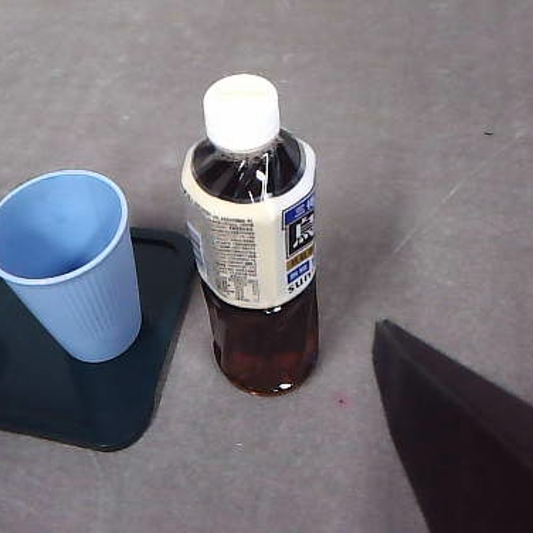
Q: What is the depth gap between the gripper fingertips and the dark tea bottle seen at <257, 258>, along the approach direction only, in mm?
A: 152 millimetres
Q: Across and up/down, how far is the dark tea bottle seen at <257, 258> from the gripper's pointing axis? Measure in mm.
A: Right 36 millimetres, then down 60 millimetres
